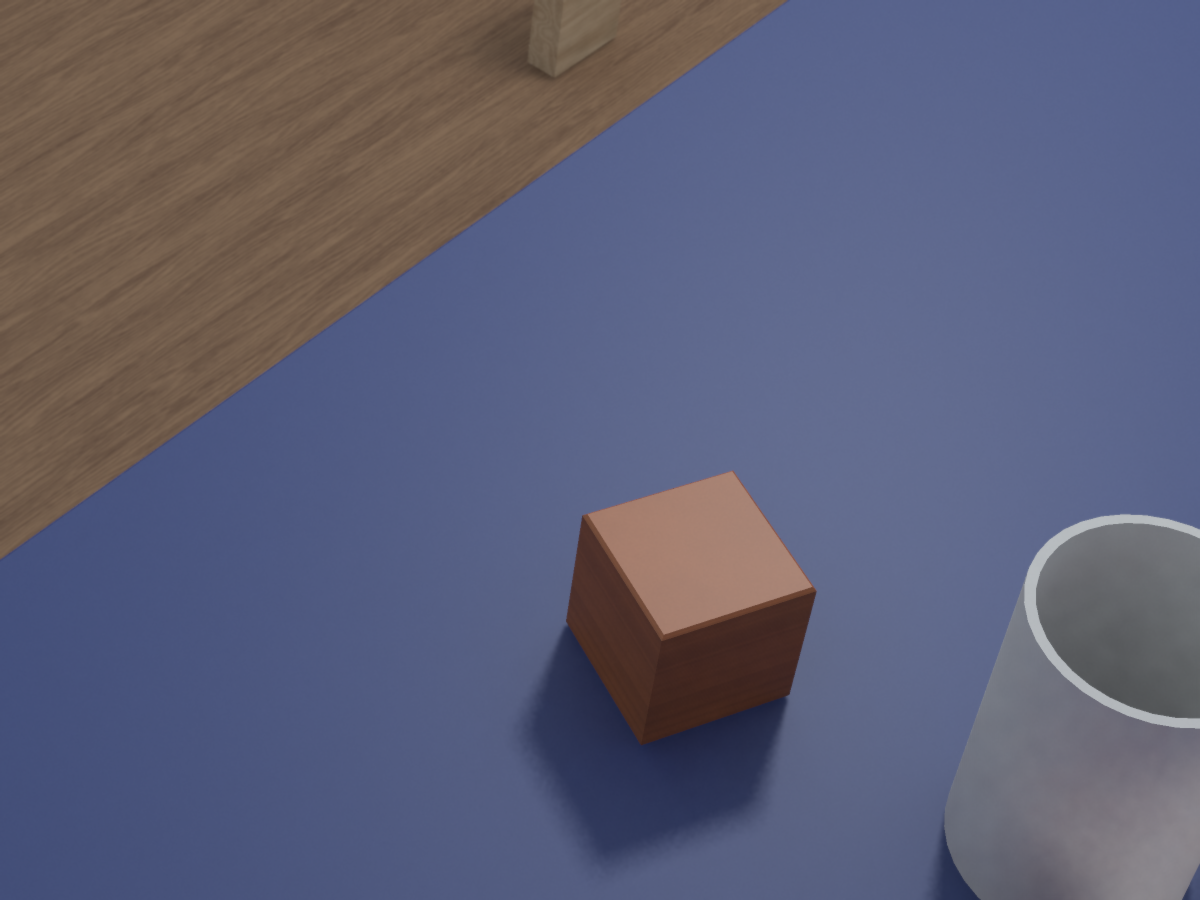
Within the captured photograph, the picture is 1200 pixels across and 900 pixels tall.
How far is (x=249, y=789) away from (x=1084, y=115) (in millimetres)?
431

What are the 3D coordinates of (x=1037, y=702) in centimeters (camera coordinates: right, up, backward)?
(11.0, -6.3, -62.5)

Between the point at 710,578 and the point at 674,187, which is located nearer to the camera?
the point at 710,578

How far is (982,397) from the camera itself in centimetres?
81.8

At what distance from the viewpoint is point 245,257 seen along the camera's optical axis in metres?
2.124

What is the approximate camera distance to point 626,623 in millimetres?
689

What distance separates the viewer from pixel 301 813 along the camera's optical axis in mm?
676

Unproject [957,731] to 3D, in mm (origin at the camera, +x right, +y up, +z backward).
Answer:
(103, -81, -720)

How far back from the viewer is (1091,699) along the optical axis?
0.608m

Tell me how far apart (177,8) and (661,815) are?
70.53 inches

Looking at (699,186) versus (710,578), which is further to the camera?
(699,186)

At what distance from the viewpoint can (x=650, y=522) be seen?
2.287 feet

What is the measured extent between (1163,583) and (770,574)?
106mm

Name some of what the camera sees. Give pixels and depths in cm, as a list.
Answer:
- cube (688, 606): 67.7 cm

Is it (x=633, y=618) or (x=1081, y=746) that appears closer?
(x=1081, y=746)

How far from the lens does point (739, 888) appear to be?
67.4 centimetres

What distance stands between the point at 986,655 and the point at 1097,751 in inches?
4.91

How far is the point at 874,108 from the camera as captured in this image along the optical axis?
3.012 feet
